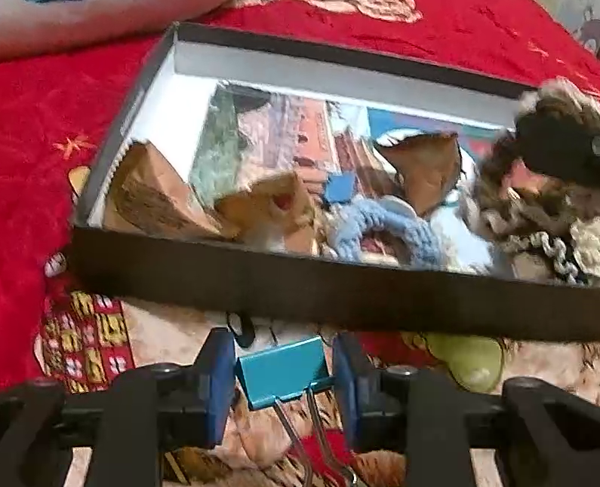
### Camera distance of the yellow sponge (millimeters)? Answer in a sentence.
This photo doesn't show any yellow sponge.

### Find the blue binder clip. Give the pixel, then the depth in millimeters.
[282, 379], 143 millimetres

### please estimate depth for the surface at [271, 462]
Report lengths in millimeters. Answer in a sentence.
The surface at [271, 462] is at a depth of 203 millimetres.

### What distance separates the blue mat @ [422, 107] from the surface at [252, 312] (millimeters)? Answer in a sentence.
I can't answer that: there isn't a blue mat in the photo.

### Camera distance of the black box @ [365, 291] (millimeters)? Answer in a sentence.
The camera sees the black box @ [365, 291] at a depth of 240 millimetres.

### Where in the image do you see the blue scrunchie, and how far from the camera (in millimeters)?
[386, 223], 288 millimetres

